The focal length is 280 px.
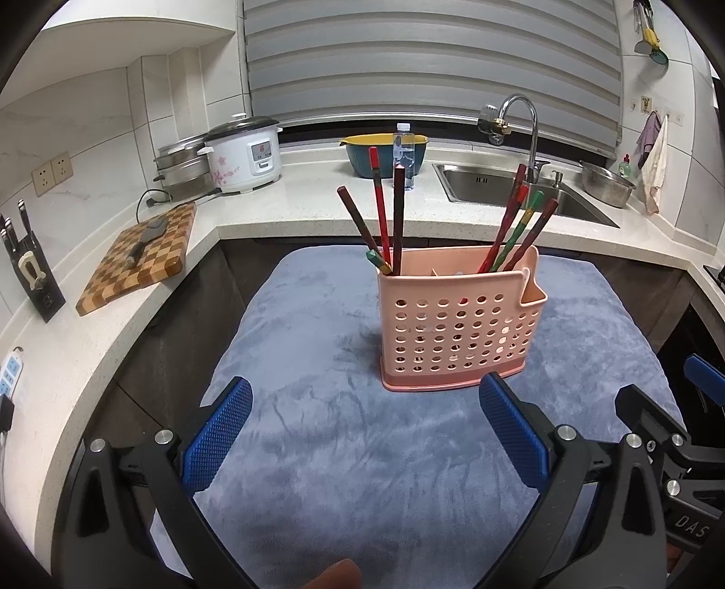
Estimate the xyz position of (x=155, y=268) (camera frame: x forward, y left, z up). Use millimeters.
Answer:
(419, 392, 49)

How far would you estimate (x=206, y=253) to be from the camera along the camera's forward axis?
0.588 m

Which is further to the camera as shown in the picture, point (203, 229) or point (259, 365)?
point (203, 229)

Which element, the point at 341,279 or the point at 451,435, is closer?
the point at 451,435

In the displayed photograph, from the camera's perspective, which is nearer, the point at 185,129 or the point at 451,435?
the point at 451,435

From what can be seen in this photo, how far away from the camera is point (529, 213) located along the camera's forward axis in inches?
9.09

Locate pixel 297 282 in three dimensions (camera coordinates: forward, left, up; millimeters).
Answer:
(496, 120, 22)

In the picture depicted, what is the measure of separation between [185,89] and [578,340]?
1.455 meters

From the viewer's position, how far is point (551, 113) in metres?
0.783

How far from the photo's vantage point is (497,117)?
64.9 cm

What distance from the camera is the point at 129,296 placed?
39.9 centimetres

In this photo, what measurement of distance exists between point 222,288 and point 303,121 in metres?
0.764

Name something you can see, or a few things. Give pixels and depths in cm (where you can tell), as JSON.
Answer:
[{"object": "steel bowl", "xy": [608, 182]}, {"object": "checkered cutting board", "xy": [145, 261], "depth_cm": 44.5}, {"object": "pink perforated utensil holder", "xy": [457, 321], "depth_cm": 25.3}, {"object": "grey-blue cloth", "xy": [316, 453], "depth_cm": 25.0}]

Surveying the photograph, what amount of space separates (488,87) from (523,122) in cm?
20.4

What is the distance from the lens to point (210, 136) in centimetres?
65.4

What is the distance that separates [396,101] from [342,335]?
960 mm

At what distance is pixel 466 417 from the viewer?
269 mm

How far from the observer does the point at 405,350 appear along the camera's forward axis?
0.276m
